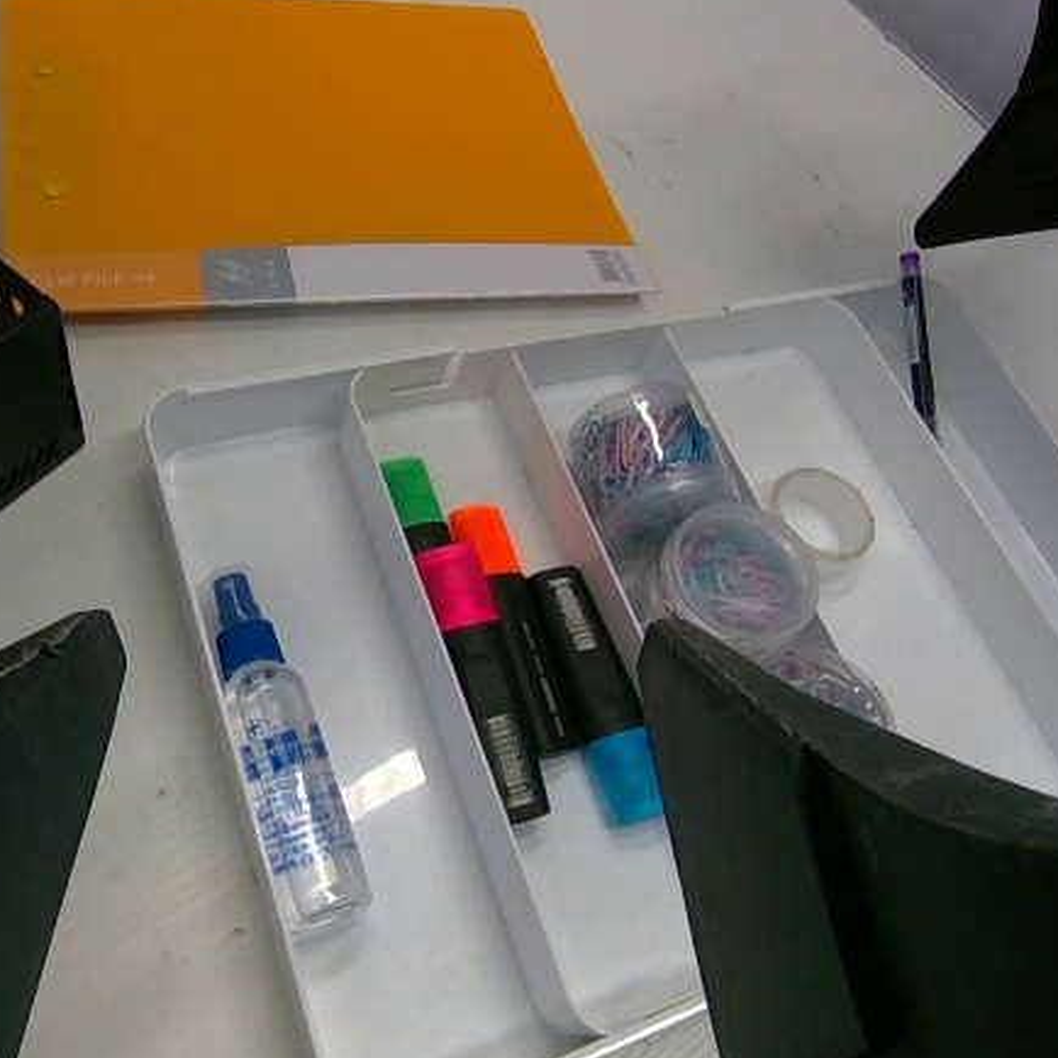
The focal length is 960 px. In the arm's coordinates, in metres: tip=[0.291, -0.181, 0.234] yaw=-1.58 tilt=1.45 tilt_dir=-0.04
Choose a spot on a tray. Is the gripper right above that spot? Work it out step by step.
Tray: at (518, 947)
Going straight down, the gripper lands at: (278, 886)
Offset right in the picture ≈ 0.085 m
Offset up in the picture ≈ -0.012 m
Picture right, in the arm's axes = (cos(yaw), sin(yaw)) = (cos(-1.58), sin(-1.58)) = (-0.009, -1.000)
Picture up, in the arm's axes = (-sin(yaw), cos(yaw)) = (1.000, -0.009)
Move = offset right · picture right + offset up · picture up = 0.085 · (-0.009, -1.000) + (-0.012) · (1.000, -0.009) = (-0.013, -0.085) m
Goal = tip + move = (0.291, -0.181) + (-0.013, -0.085) = (0.278, -0.266) m
Length of the move = √((-0.013)² + (-0.085)²) = 0.086 m
Lined up (within 0.02 m)? 0.086 ≥ 0.02, so no
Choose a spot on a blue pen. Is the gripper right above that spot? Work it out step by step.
Blue pen: at (912, 296)
Going straight down, the gripper lands at: (278, 886)
Offset right in the picture ≈ 0.294 m
Offset up in the picture ≈ 0.291 m
Picture right, in the arm's axes = (cos(yaw), sin(yaw)) = (cos(-1.58), sin(-1.58)) = (-0.009, -1.000)
Picture up, in the arm's axes = (-sin(yaw), cos(yaw)) = (1.000, -0.009)
Move = offset right · picture right + offset up · picture up = 0.294 · (-0.009, -1.000) + 0.291 · (1.000, -0.009) = (0.288, -0.297) m
Goal = tip + move = (0.291, -0.181) + (0.288, -0.297) = (0.579, -0.478) m
Length of the move = √(0.288² + (-0.297)²) = 0.414 m
Lined up (within 0.02 m)? 0.414 ≥ 0.02, so no
